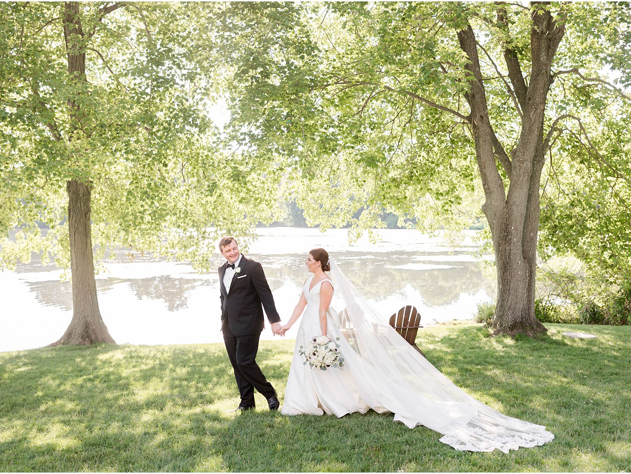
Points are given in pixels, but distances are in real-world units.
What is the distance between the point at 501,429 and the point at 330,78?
7.95 metres

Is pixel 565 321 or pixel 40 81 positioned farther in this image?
pixel 565 321

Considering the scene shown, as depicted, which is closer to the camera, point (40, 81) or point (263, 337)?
point (40, 81)

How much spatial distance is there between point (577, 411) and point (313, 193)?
9.51 meters

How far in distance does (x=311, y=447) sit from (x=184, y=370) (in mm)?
4588

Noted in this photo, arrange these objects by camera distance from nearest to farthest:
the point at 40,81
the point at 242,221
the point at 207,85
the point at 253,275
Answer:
the point at 253,275 → the point at 40,81 → the point at 207,85 → the point at 242,221

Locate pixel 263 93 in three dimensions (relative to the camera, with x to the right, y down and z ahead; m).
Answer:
(-0.99, -2.73, 9.74)

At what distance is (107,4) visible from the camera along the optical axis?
12126 millimetres

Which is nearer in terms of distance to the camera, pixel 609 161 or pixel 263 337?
pixel 609 161

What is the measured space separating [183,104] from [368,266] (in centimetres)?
2122

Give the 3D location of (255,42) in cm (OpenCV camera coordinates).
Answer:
(-118, -382, 1004)

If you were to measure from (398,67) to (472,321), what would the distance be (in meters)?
8.63

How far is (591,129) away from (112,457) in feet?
45.1

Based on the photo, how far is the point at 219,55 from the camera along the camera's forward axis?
10.1m

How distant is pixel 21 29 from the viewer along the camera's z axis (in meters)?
10.1

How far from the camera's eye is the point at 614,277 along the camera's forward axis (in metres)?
14.8

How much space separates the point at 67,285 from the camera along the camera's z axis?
82.2ft

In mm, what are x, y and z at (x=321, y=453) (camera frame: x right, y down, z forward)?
(58, 2101, 4979)

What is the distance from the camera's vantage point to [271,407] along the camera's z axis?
6392 millimetres

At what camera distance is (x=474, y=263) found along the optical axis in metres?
31.8

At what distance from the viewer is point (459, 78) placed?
9.91m

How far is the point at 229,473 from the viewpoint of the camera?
4.59m

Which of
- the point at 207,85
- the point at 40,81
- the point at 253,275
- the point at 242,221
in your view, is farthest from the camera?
the point at 242,221
